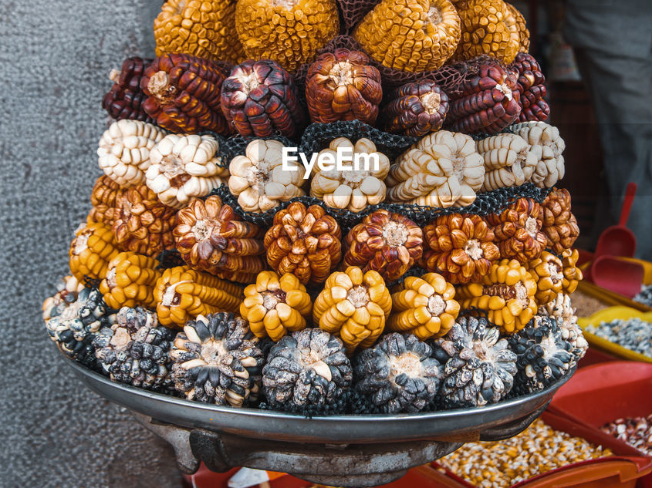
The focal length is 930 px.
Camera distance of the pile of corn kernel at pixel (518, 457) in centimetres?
roughly 110.1cm

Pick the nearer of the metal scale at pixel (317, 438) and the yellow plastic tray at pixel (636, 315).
the metal scale

